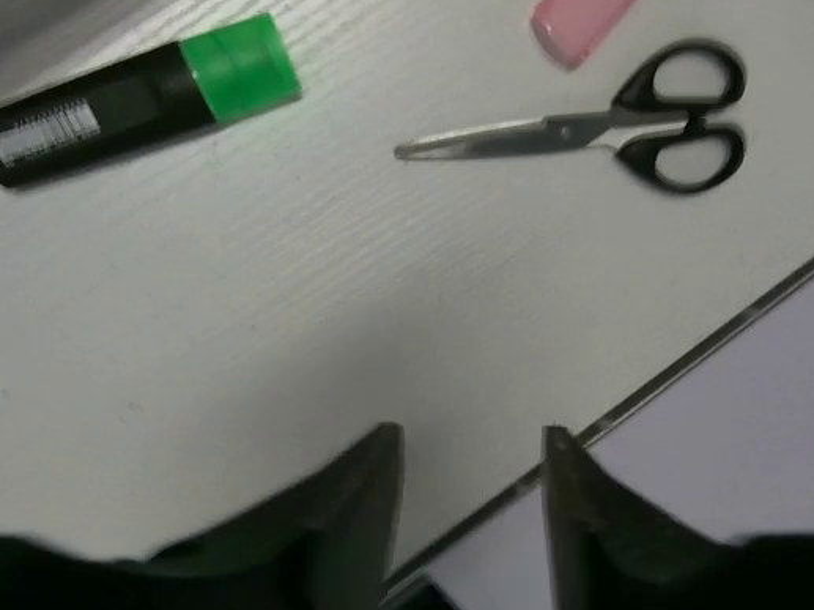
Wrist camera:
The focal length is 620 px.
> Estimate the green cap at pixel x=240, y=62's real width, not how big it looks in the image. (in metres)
0.032 metres
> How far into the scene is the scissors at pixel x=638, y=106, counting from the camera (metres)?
0.263 metres
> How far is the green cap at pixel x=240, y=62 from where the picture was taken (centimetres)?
20.7 centimetres
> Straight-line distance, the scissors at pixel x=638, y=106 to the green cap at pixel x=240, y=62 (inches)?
6.2 inches
